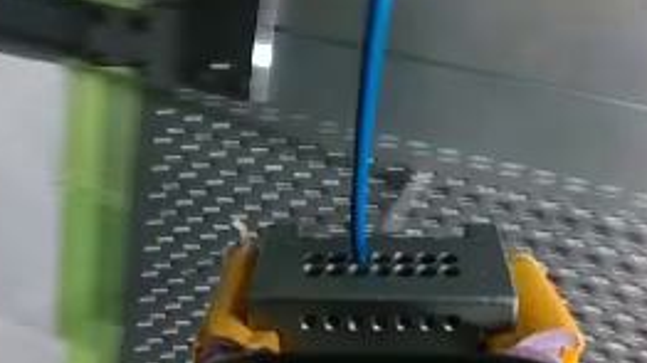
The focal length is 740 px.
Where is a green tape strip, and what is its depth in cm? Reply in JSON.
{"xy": [104, 92], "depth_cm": 50.8}
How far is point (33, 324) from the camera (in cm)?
56.7
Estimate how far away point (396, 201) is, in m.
0.481
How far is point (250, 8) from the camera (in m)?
0.468
